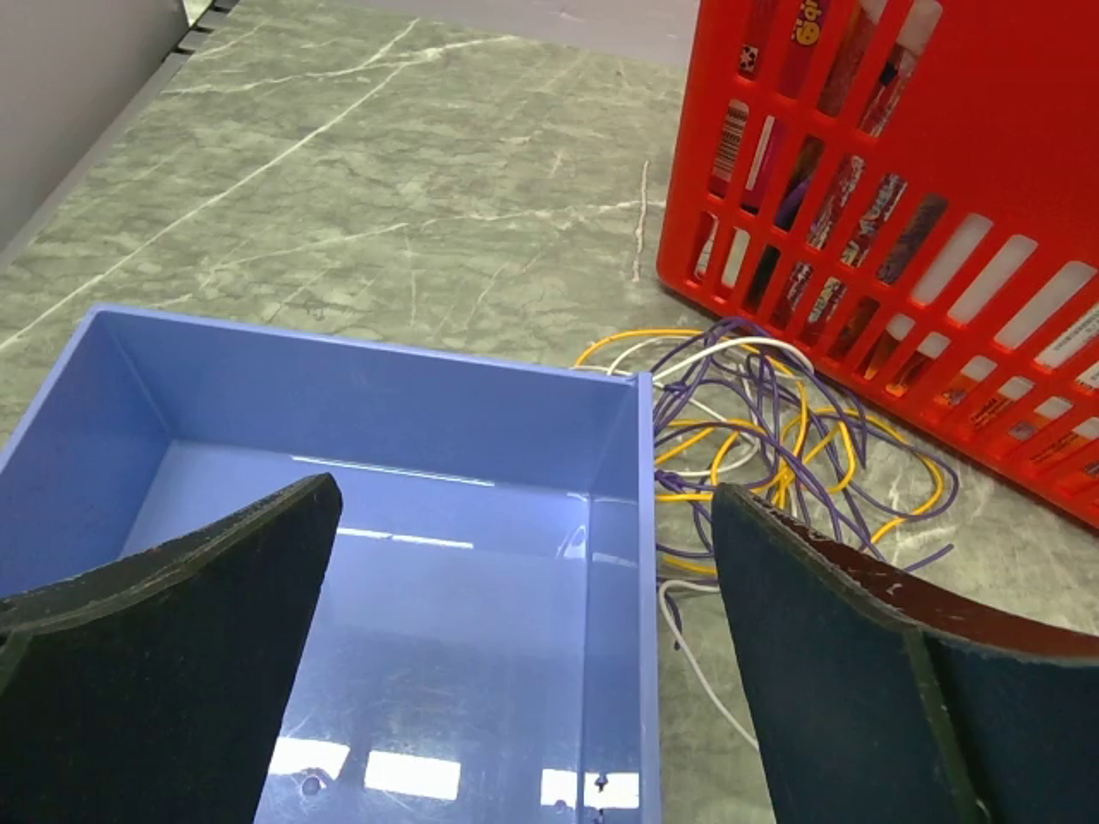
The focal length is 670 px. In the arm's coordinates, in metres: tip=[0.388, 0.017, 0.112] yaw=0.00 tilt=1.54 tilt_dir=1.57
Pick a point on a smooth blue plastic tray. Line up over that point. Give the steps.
Smooth blue plastic tray: at (474, 685)
Going straight down, the gripper lands at: (492, 640)
Offset right in the picture ~ -0.005 m
Offset up in the picture ~ -0.015 m
Picture right, in the arm's axes = (cos(yaw), sin(yaw)) = (cos(0.00), sin(0.00)) = (1.000, 0.000)
Picture up, in the arm's axes = (-sin(yaw), cos(yaw)) = (0.000, 1.000)
Move = offset right * picture right + offset up * picture up = -0.005 * (1.000, 0.000) + (-0.015) * (0.000, 1.000) = (-0.005, -0.015) m
Target = tip + move = (0.388, 0.017) + (-0.005, -0.015) = (0.383, 0.002) m
Distance to move = sqrt((-0.005)**2 + (-0.015)**2) = 0.016 m
Lined up already (within 0.02 m)? 0.016 < 0.02, so yes
